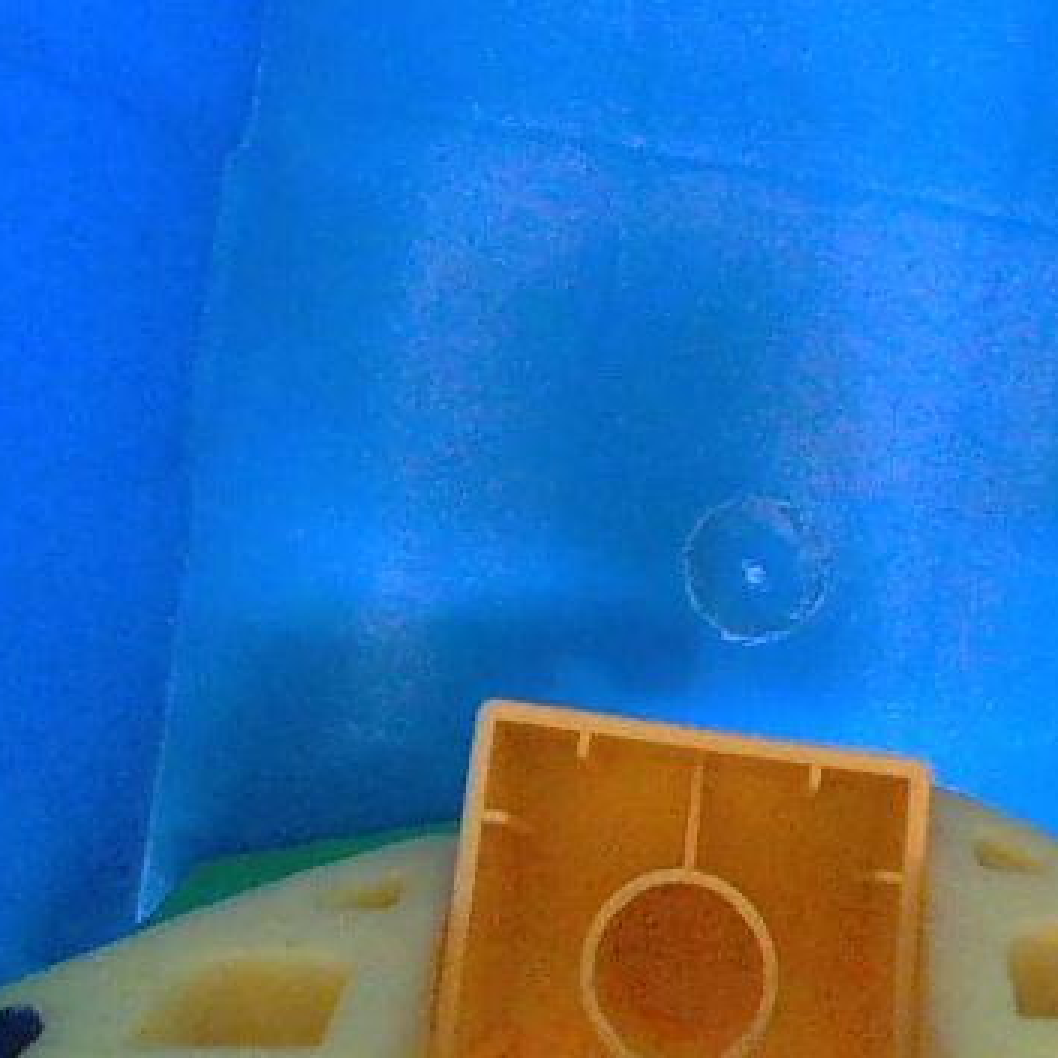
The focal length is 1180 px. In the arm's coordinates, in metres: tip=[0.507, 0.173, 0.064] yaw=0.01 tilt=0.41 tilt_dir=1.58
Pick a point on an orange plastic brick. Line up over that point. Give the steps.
Orange plastic brick: at (683, 927)
Going straight down, the gripper lands at: (663, 878)
Offset right in the image ≈ 0.002 m
Offset up in the image ≈ 0.000 m
Image right, in the arm's axes = (cos(yaw), sin(yaw)) = (cos(0.01), sin(0.01)) = (1.000, 0.010)
Image up, in the arm's axes = (-sin(yaw), cos(yaw)) = (-0.010, 1.000)
Move = offset right * image right + offset up * image up = 0.002 * (1.000, 0.010) + 0.000 * (-0.010, 1.000) = (0.002, 0.000) m
Goal = tip + move = (0.507, 0.173) + (0.002, 0.000) = (0.509, 0.173) m
Length of the move = sqrt(0.002^2 + 0.000^2) = 0.002 m
Lined up before the move (within 0.02 m)? 0.002 < 0.02, so yes
